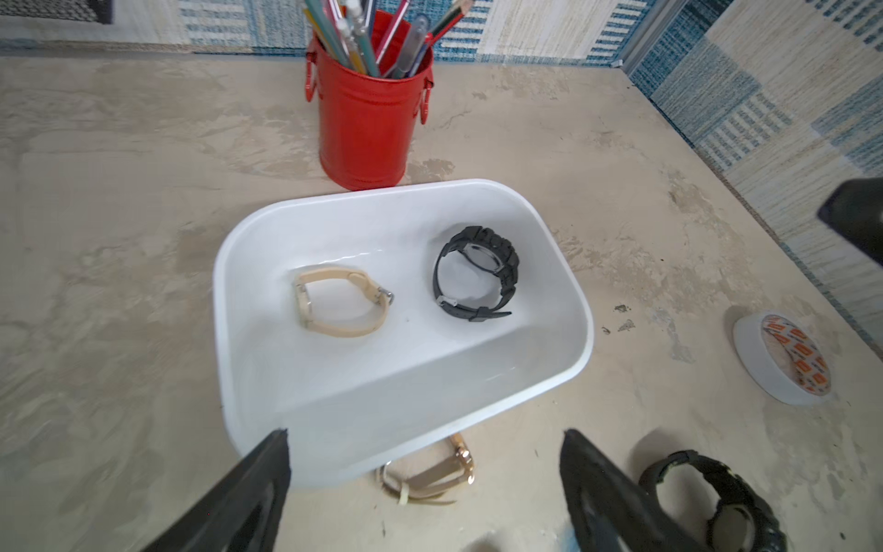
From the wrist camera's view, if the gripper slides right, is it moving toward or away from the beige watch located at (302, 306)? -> away from
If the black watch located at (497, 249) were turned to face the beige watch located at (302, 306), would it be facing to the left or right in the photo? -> left
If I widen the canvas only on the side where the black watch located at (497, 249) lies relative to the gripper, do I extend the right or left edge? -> right
